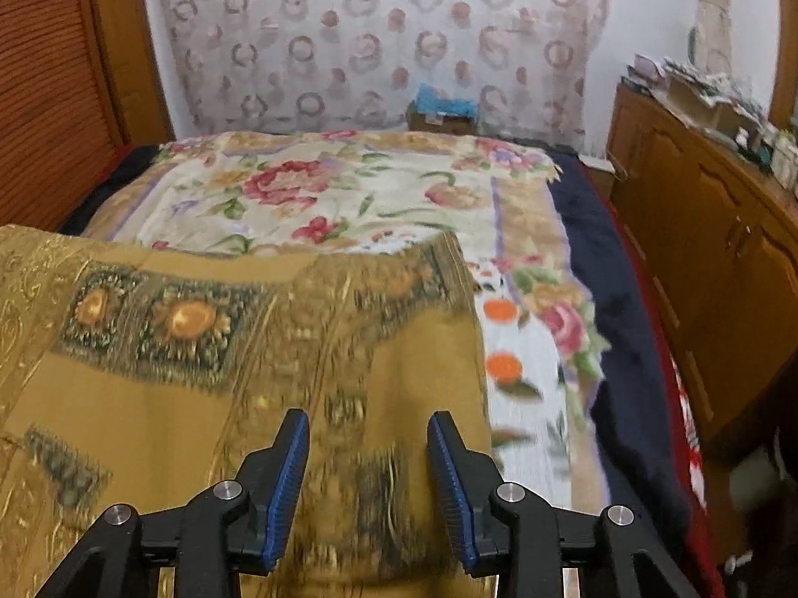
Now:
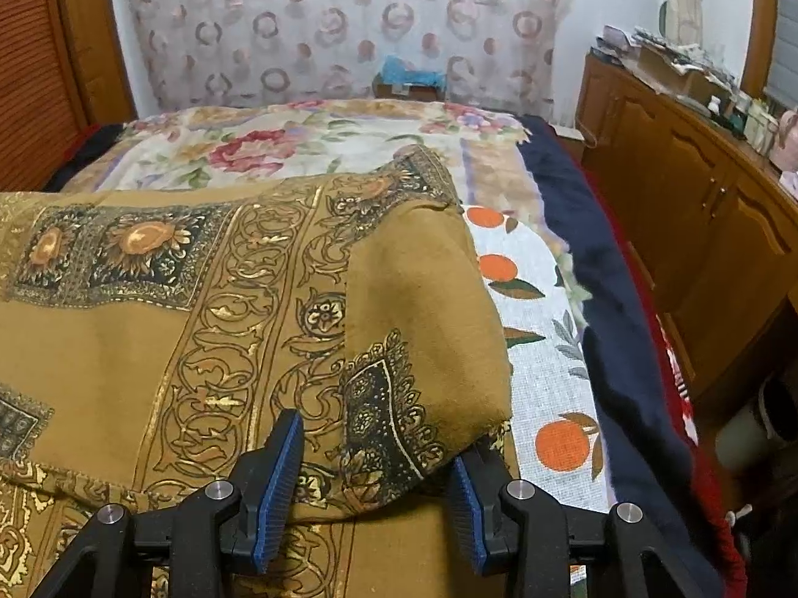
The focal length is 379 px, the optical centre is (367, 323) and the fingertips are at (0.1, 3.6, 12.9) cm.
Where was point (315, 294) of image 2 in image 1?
[341, 392]
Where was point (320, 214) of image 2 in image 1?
[348, 310]
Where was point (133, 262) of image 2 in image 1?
[179, 344]
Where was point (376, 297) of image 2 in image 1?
[390, 407]
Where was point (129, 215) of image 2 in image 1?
[172, 289]
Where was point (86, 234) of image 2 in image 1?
[131, 303]
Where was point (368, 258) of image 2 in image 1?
[388, 363]
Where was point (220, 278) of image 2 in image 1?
[259, 368]
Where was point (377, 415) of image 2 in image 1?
[382, 511]
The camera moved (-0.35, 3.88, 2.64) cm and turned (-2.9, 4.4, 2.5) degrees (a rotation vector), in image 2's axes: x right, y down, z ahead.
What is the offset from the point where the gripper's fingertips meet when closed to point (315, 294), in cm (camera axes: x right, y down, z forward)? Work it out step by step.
Same point in image 1: (341, 392)
Lens distortion: small
Without the rotation = (341, 392) rotated by (2.9, -4.4, -2.5) degrees = (315, 375)
Parallax in y = 375 - 294 = 81 px
Pixels from centre = 375 - 323 = 52 px
Depth = (focal length · move down - pixels from centre · move ahead) / parallax = (379 · 3.88 - 52 · 2.64) / 81 = (1470.52 - 137.28) / 81 = 1333.24 / 81 = 16.5 cm
Right of the camera = (x - centre x) · depth / focal length = (315 - 367) · 16.5 / 379 = -2.3 cm
Down from the camera = (y - centre y) · depth / focal length = (294 - 323) · 16.5 / 379 = -1.3 cm
From the fingertips = (right, down, depth) - fingertips = (-2.3, -1.3, 16.5) - (0.1, 3.6, 12.9) = (-2.4, -4.9, 3.6) cm
Would the fingertips close on that exact spot? no
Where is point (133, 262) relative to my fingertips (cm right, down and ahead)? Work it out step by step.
Same point in image 1: (179, 344)
Lens distortion: too large to triangulate
Estimated depth ≈ 16.7 cm
Right of the camera ≈ -12.1 cm
Down from the camera ≈ -3.2 cm
From the fingertips = (right, down, depth) - fingertips = (-12.1, -3.2, 16.7) - (0.1, 3.6, 12.9) = (-12.2, -6.8, 3.8) cm
Would the fingertips close on that exact spot? no
